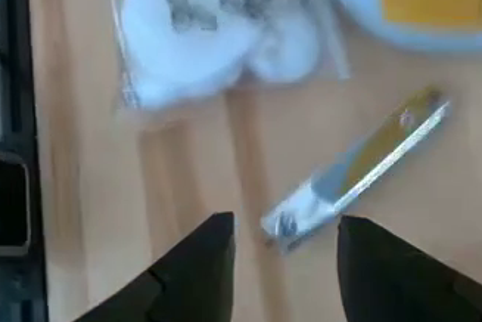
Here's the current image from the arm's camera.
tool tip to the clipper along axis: 2.6 inches
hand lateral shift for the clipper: 1.2 inches to the right
